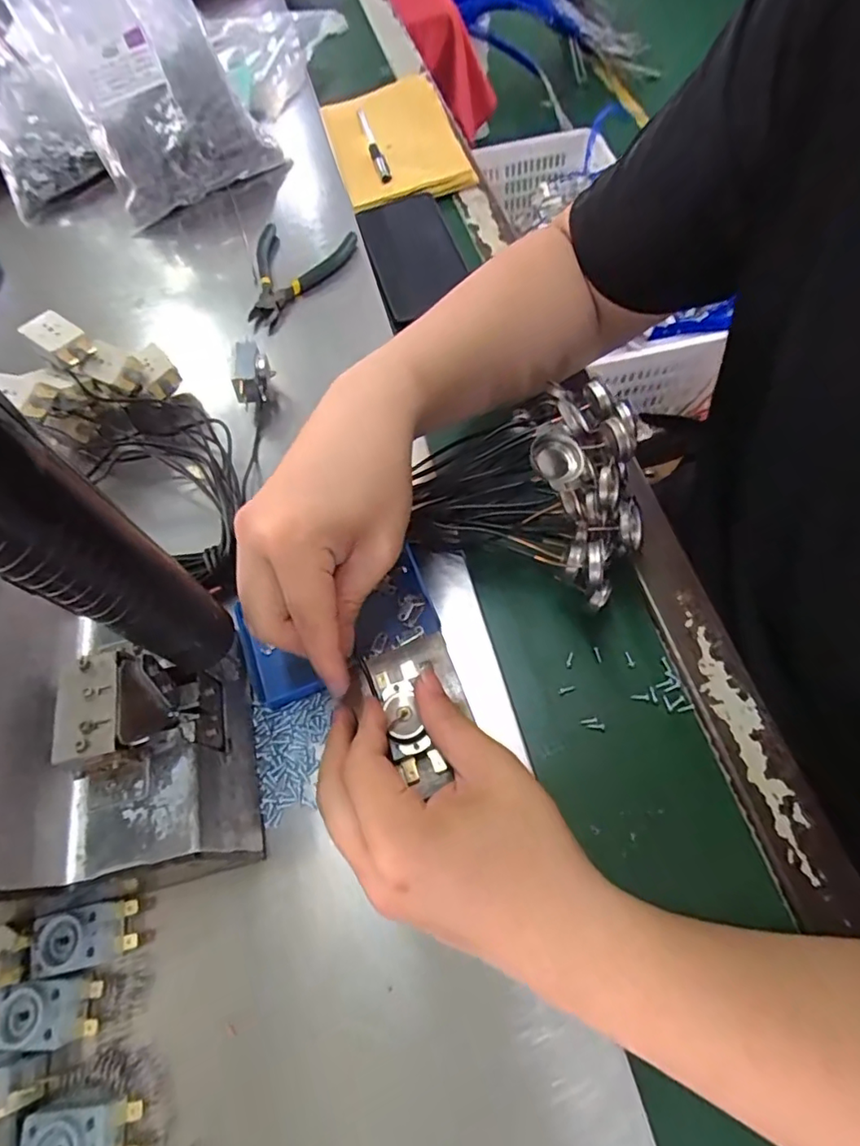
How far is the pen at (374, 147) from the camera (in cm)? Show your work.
Edge pixels: (357, 111), (388, 183)
True size across the view ~ 8.4 cm
Apparent size = sqrt((388 - 357)**2 + (183 - 111)**2) = 78 px
Focal length ~ 560 px
Distance = focal length * true size / apparent size = 560 * 8.4 / 78 = 60.3 cm
